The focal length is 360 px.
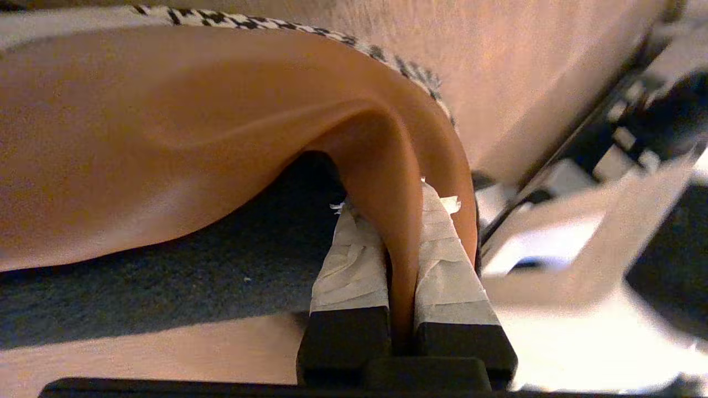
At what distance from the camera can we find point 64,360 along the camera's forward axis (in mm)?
489

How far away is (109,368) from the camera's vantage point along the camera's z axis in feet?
1.728

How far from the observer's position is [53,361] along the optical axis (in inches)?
18.86
